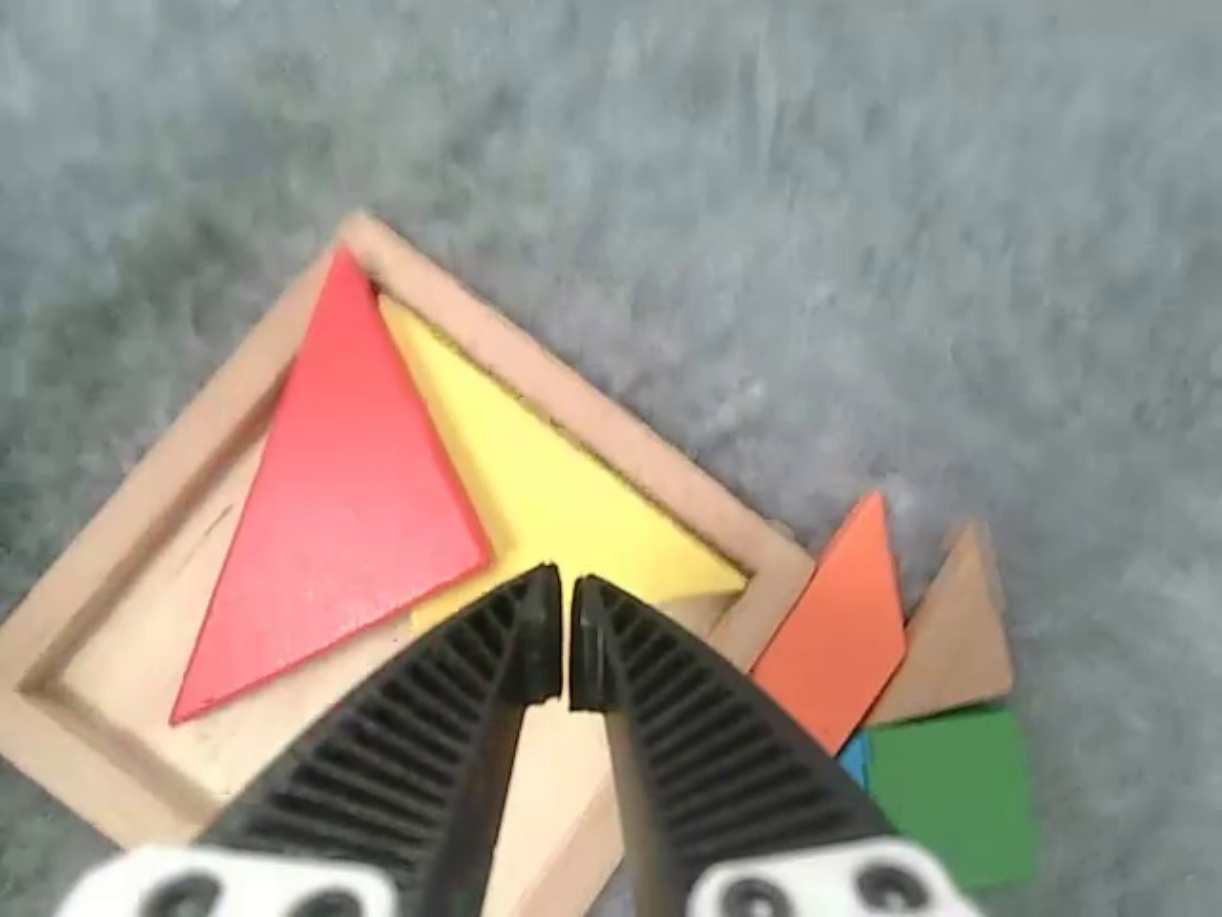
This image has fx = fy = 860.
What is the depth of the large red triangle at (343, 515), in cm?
17.1
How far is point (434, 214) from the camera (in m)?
0.194
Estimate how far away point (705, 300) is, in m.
0.197
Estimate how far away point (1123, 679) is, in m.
0.195
